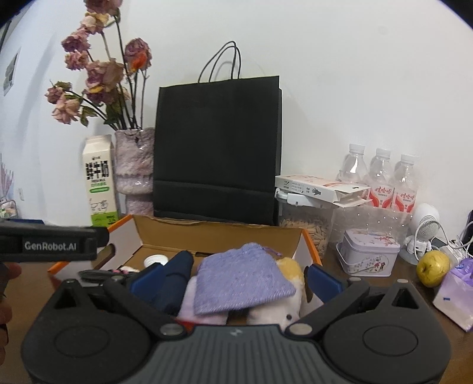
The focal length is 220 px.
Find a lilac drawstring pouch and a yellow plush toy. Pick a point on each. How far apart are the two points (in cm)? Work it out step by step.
Lilac drawstring pouch: pixel (244, 278), depth ~ 22.6 cm
Yellow plush toy: pixel (283, 312), depth ~ 21.4 cm
Gap across the image ~ 5.6 cm
Depth gap = 22.6 - 21.4 = 1.2 cm
Distance = sqrt(gap across the image**2 + depth gap**2) = sqrt(5.6**2 + 1.2**2) = 5.7 cm
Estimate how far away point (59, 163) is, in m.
0.69
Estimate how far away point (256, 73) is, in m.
0.41
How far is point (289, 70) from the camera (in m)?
0.39
